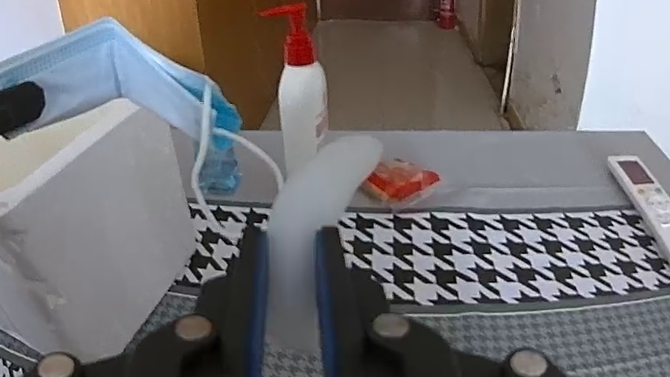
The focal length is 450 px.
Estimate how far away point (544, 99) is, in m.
1.567
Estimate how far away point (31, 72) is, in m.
0.194
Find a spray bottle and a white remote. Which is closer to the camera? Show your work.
Spray bottle: pixel (303, 79), depth ≈ 39.2 cm
White remote: pixel (655, 206), depth ≈ 34.4 cm
Depths: 34.4 < 39.2
Closer: white remote
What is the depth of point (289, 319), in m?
0.114
